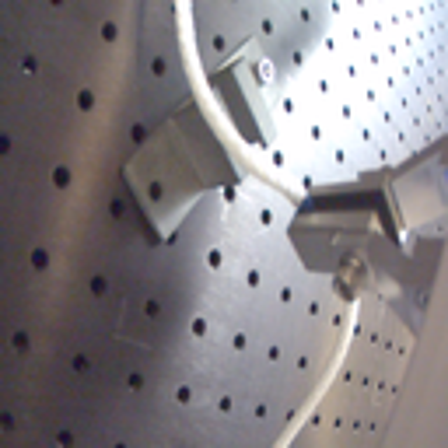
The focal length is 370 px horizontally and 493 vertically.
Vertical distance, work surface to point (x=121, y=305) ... 0.0 centimetres
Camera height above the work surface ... 13.9 centimetres
